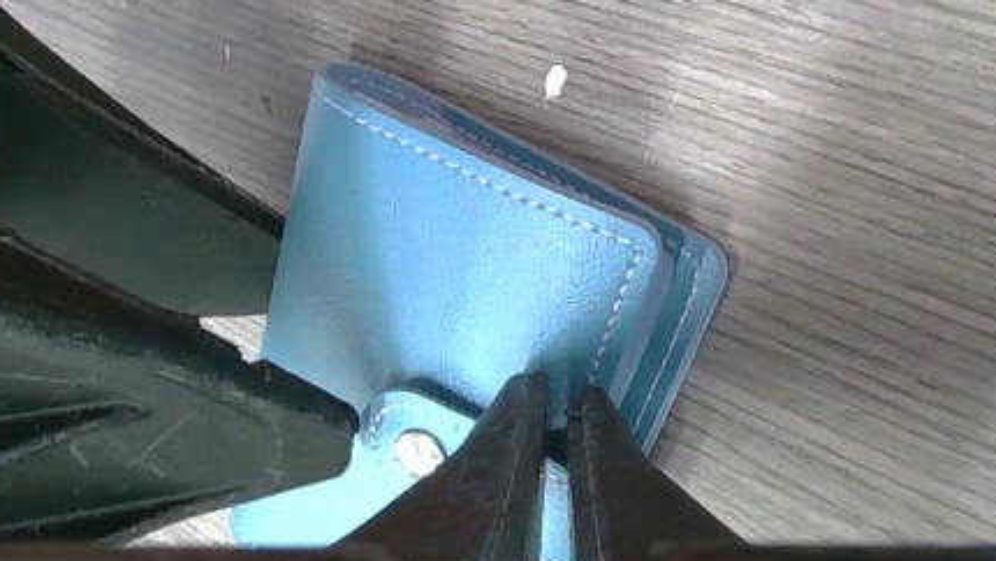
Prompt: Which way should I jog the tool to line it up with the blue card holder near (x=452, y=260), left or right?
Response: left

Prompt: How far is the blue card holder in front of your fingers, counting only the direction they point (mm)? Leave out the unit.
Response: 18

